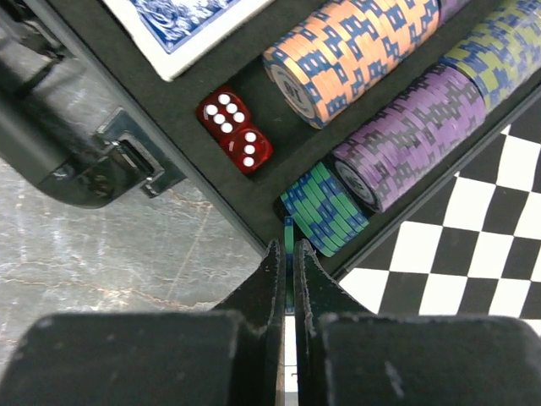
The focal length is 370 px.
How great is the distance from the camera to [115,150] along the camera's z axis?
15.0cm

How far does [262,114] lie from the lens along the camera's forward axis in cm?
17.3

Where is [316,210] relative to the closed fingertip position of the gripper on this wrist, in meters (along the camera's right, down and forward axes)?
(0.012, -0.014, 0.010)

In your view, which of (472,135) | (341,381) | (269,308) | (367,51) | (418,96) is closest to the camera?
(341,381)

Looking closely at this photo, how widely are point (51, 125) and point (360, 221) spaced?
15.3 cm

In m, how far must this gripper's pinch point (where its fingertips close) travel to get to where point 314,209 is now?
0.021

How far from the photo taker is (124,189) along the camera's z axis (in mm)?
163

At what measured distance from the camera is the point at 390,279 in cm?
25.5

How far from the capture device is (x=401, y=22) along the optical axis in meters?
0.141

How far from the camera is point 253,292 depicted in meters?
0.090

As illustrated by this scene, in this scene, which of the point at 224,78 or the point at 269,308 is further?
the point at 224,78

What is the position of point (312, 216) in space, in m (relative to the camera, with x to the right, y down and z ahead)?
(0.019, 0.006, 0.160)

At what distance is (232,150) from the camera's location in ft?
0.520

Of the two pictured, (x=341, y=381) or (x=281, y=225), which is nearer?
(x=341, y=381)

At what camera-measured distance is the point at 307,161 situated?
0.536 feet

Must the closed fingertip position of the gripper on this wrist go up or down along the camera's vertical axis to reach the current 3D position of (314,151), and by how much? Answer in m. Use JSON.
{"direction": "up", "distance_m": 0.040}

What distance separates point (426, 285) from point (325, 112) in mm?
181

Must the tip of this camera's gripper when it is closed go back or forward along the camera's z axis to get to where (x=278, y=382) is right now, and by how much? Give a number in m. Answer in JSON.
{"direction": "back", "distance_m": 0.089}

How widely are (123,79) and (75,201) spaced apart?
0.226 ft

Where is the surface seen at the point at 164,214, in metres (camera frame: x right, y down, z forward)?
(-0.058, 0.006, 0.205)

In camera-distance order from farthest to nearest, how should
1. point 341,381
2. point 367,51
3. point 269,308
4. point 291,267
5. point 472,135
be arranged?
point 472,135
point 367,51
point 291,267
point 269,308
point 341,381

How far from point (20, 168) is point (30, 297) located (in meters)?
0.073

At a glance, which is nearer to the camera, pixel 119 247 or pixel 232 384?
pixel 232 384

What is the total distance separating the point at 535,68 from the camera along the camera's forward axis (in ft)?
0.556

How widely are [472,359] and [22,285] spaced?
221mm

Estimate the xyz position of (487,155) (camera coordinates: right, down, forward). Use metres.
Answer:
(0.157, -0.035, 0.253)

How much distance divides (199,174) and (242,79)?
49mm
